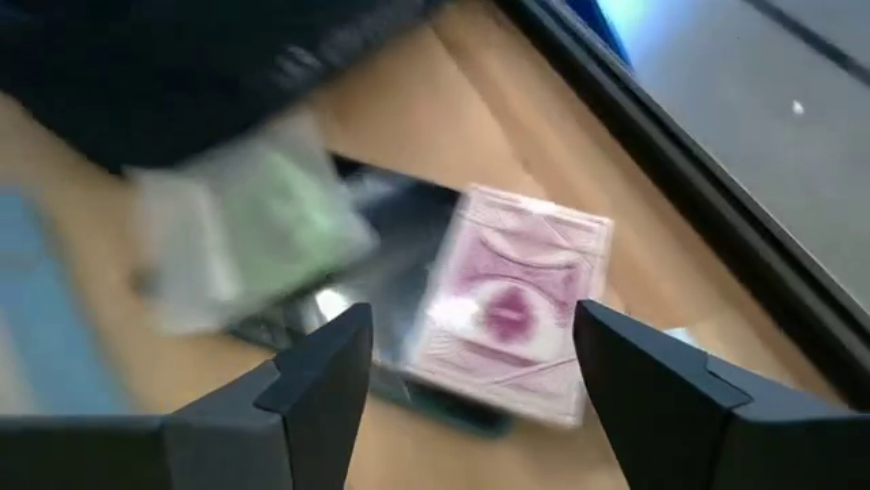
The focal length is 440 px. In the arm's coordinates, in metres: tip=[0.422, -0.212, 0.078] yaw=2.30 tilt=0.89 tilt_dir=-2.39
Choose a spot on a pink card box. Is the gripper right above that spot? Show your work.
Pink card box: at (510, 306)
Spot straight below the gripper: (470, 376)
Error right in the picture ≈ 0.016 m
Error up in the picture ≈ 0.025 m
Picture right, in the arm's axes = (cos(yaw), sin(yaw)) = (cos(2.30), sin(2.30)) = (-0.666, 0.746)
Picture up, in the arm's axes = (-sin(yaw), cos(yaw)) = (-0.746, -0.666)
Move = error right × picture right + error up × picture up = 0.016 × (-0.666, 0.746) + 0.025 × (-0.746, -0.666) = (-0.029, -0.005) m
Target = tip + move = (0.422, -0.212) + (-0.029, -0.005) = (0.393, -0.217) m
Distance to move = √((-0.029)² + (-0.005)²) = 0.029 m
Lined up (within 0.02 m)? 0.029 ≥ 0.02, so no
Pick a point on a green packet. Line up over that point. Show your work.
Green packet: at (260, 232)
Spot straight below the gripper: (470, 376)
Error right in the picture ≈ -0.099 m
Error up in the picture ≈ 0.077 m
Picture right, in the arm's axes = (cos(yaw), sin(yaw)) = (cos(2.30), sin(2.30)) = (-0.666, 0.746)
Picture up, in the arm's axes = (-sin(yaw), cos(yaw)) = (-0.746, -0.666)
Move = error right × picture right + error up × picture up = -0.099 × (-0.666, 0.746) + 0.077 × (-0.746, -0.666) = (0.008, -0.125) m
Target = tip + move = (0.422, -0.212) + (0.008, -0.125) = (0.430, -0.337) m
Distance to move = √(0.008² + (-0.125)²) = 0.125 m
Lined up before moving (within 0.02 m)? 0.125 ≥ 0.02, so no
